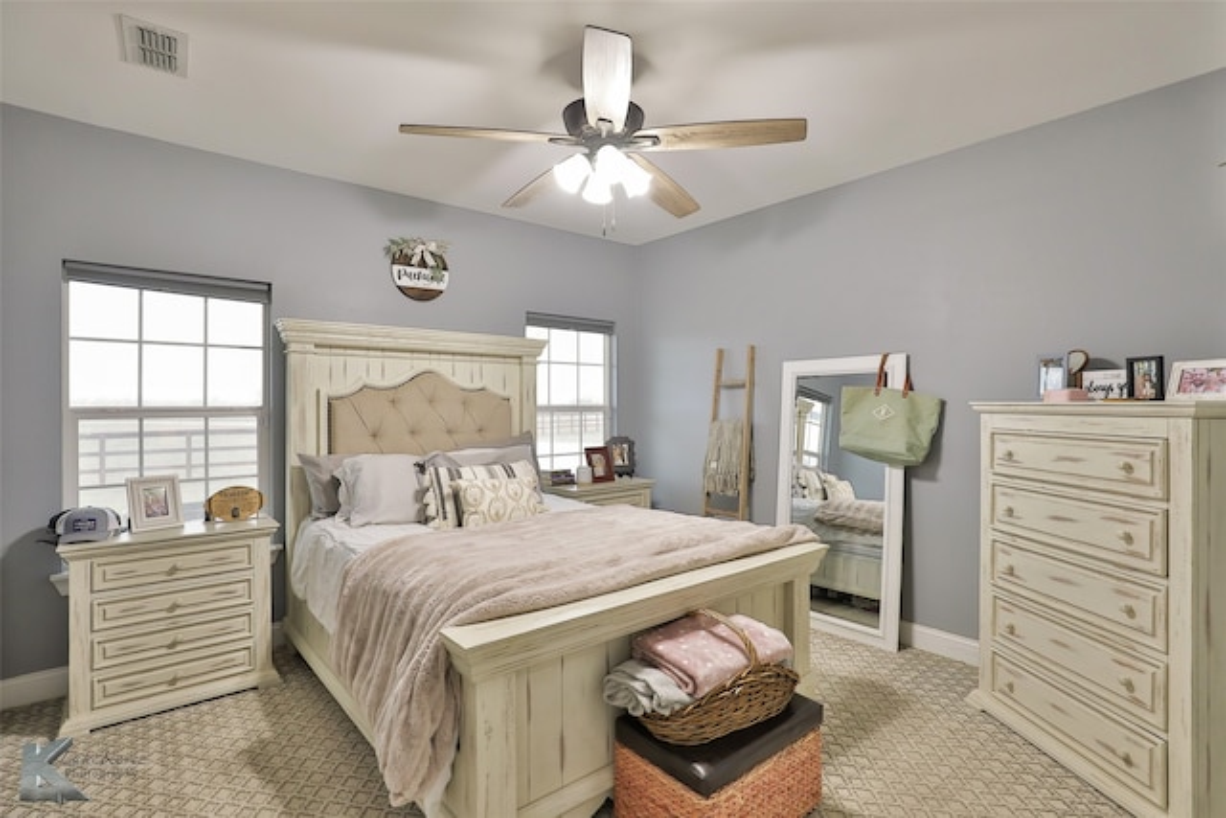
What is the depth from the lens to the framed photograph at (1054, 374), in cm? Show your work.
Edges: (1041, 357), (1041, 398)
Physical span across the line of sight ≈ 18.5 cm
Span in pixels = 398 − 357 = 41 px
Focal length ≈ 590 px
Distance from the camera = focal length × physical span ÷ span in pixels = 590 × 18.5 ÷ 41 = 266.2 cm
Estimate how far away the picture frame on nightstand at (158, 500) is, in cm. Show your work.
Edges: (155, 475), (155, 530)
Physical span across the line of sight ≈ 24.4 cm
Span in pixels = 530 − 475 = 55 px
Distance from the camera = focal length × physical span ÷ span in pixels = 590 × 24.4 ÷ 55 = 261.7 cm
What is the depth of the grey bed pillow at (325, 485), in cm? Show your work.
Edges: (322, 455), (322, 518)
Physical span across the line of sight ≈ 32.2 cm
Span in pixels = 518 − 455 = 63 px
Distance from the camera = focal length × physical span ÷ span in pixels = 590 × 32.2 ÷ 63 = 301.6 cm
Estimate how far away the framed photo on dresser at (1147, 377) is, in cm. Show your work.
Edges: (1146, 355), (1145, 400)
Physical span across the line of sight ≈ 18.0 cm
Span in pixels = √((1146 − 1145)² + (400 − 355)²) = 45 px
Distance from the camera = focal length × physical span ÷ span in pixels = 590 × 18.0 ÷ 45 = 236.0 cm
